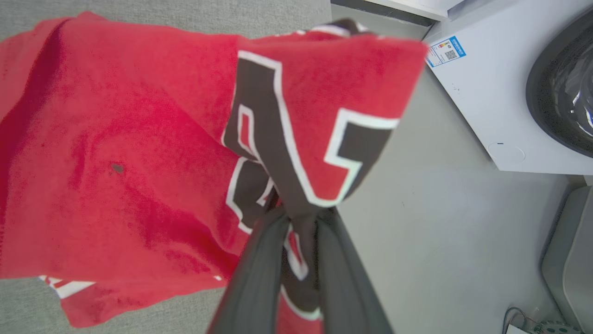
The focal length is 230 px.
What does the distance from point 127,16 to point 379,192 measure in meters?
0.62

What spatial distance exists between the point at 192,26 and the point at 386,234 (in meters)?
0.65

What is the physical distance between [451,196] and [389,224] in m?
0.27

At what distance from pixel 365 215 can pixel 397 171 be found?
158mm

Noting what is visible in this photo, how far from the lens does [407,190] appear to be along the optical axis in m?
0.66

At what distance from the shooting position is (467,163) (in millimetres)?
755

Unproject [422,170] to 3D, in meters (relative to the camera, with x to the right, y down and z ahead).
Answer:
(0.386, 0.018, 0.685)

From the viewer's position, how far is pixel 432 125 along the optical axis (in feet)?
2.28

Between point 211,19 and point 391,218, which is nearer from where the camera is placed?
point 211,19

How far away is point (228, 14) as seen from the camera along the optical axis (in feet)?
0.57

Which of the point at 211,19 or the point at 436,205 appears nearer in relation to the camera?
the point at 211,19

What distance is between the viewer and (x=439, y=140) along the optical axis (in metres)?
0.70

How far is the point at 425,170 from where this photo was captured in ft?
2.26

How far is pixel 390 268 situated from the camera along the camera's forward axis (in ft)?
2.13

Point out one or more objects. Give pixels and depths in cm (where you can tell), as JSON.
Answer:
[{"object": "white front-loading machine", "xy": [486, 93]}, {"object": "pale floor", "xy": [440, 209], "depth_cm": 71.5}, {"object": "garment", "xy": [115, 139]}]

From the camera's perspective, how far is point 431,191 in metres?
0.70

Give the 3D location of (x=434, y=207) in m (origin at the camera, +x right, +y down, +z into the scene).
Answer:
(0.436, 0.132, 0.706)
